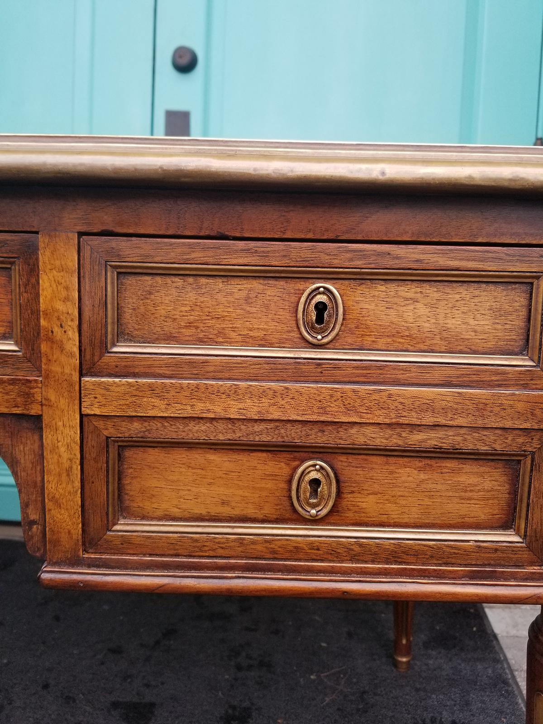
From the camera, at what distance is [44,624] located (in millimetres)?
897

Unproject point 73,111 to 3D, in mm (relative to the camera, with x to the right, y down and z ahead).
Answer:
(-400, -505, 1010)

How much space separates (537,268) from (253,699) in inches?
28.1

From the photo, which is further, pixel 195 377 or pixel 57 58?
pixel 57 58

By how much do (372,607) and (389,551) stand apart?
2.06 ft

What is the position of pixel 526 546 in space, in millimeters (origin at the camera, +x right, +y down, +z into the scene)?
(235, 171, 463)

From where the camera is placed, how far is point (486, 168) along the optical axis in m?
0.40

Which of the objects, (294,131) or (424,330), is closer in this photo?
(424,330)

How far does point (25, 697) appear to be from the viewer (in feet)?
2.41

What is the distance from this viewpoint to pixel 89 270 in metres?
0.44

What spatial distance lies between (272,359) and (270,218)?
4.9 inches

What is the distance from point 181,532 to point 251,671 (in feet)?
1.57

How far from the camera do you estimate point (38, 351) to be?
0.46m

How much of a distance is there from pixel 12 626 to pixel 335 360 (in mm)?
822

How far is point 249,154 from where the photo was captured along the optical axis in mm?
407

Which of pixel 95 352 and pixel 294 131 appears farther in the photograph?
pixel 294 131

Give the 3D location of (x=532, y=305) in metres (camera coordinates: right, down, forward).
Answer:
(0.23, -0.05, 0.44)

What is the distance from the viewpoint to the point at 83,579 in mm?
467

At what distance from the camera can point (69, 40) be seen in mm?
993

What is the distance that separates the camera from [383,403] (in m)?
0.45

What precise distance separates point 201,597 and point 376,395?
75cm
